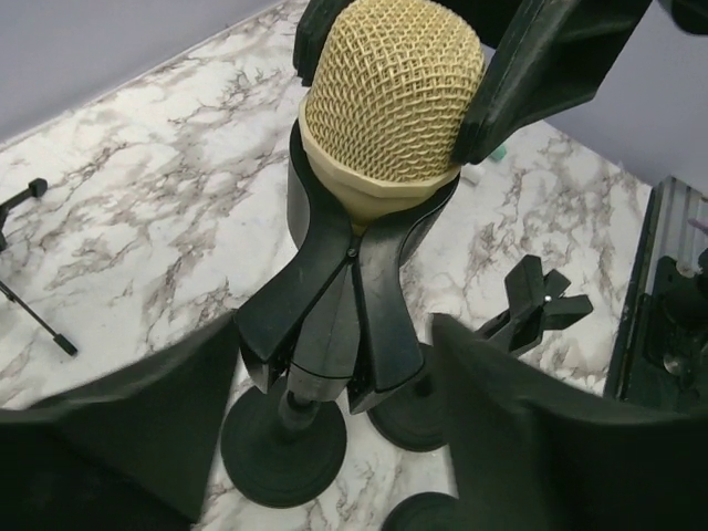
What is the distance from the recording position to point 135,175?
0.491 m

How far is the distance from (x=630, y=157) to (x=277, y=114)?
624 mm

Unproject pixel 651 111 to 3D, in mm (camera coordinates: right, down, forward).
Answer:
(484, -263, 705)

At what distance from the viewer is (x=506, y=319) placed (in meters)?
0.261

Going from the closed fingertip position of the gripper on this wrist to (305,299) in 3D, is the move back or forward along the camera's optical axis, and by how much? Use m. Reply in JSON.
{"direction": "back", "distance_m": 0.042}

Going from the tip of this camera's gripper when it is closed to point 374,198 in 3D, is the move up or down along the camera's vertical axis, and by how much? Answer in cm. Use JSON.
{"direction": "up", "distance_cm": 3.8}

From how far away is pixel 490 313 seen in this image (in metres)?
0.516

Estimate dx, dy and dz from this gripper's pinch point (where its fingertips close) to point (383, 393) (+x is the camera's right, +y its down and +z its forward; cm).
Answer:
(1.3, 1.0, -4.6)

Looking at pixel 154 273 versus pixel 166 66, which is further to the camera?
pixel 166 66

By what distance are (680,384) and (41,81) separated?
0.829 meters

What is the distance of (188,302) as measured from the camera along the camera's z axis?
43.1 cm

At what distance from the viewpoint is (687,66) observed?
0.645m

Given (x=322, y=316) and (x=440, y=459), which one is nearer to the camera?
(x=322, y=316)

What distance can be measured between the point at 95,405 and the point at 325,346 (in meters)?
0.050

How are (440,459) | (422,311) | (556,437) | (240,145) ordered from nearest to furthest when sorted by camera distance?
1. (556,437)
2. (440,459)
3. (422,311)
4. (240,145)

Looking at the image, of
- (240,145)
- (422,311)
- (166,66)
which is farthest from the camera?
(166,66)

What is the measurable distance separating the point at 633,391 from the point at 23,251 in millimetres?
676

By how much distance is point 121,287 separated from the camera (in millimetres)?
422

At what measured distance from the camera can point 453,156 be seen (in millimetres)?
109

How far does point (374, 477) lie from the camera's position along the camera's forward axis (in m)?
0.391

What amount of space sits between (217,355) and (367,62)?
3.31 inches

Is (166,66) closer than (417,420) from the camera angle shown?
No

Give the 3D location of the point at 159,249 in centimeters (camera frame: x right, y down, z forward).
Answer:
(-20.7, -2.2, 45.3)

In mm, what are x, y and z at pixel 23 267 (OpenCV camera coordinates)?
(-317, -3, 408)

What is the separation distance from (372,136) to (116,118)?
54.0 centimetres

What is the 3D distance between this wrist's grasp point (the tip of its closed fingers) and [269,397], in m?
0.271

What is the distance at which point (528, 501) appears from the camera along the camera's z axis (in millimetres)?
69
